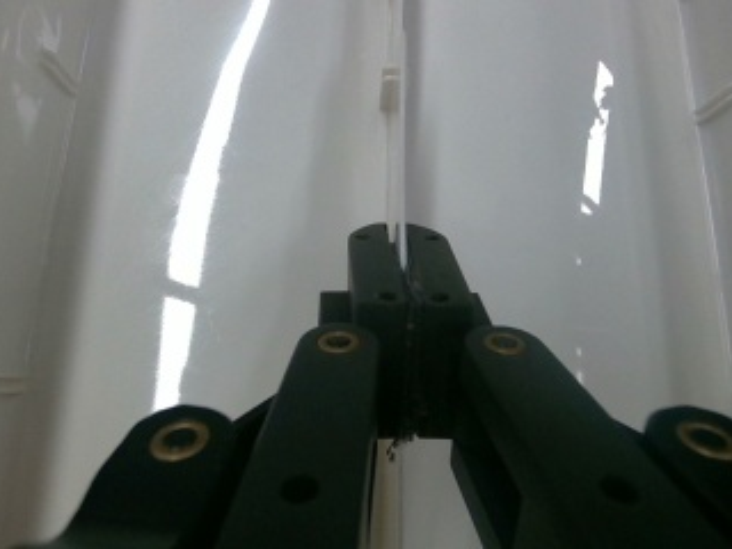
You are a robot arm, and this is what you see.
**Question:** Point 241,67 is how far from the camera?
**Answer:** 0.183 m

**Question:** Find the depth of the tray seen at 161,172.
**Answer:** 0.173 m

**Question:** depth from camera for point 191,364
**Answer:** 0.160 m

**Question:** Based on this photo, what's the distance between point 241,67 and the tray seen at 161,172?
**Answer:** 0.049 m

